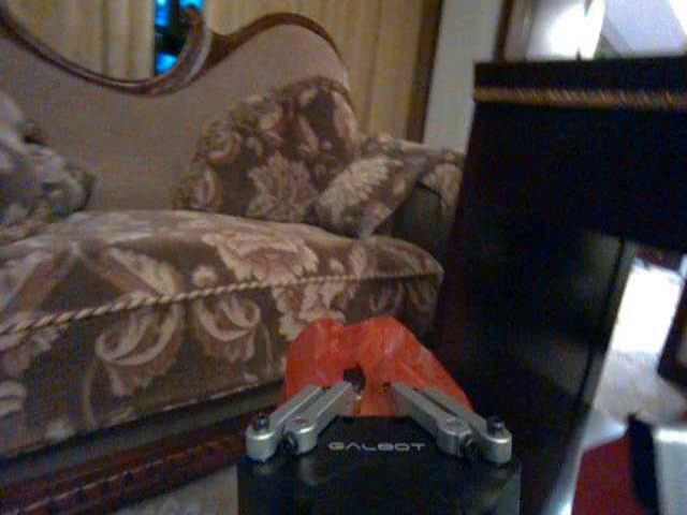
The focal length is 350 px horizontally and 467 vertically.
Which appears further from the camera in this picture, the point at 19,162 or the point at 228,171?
the point at 228,171

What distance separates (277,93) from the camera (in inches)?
56.98

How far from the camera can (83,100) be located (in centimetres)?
120.7

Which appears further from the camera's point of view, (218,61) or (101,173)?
(218,61)

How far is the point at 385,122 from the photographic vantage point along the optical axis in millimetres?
2961

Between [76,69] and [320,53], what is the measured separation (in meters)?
1.01

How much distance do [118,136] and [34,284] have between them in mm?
869

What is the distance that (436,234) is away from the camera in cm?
121.9

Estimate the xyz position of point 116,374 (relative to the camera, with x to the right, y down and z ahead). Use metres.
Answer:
(-0.392, 0.145, 0.588)

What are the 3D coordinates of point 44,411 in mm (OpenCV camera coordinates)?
(-465, 174, 533)

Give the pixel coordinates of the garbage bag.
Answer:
(365, 350)

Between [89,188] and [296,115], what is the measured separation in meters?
0.76

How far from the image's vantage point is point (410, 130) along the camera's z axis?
3121 millimetres

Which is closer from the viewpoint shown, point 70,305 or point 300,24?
point 70,305

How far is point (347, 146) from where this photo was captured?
1.63 metres

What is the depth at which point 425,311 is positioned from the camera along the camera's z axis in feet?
3.60

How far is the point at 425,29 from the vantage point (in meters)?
3.00

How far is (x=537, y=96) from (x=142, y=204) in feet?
4.11
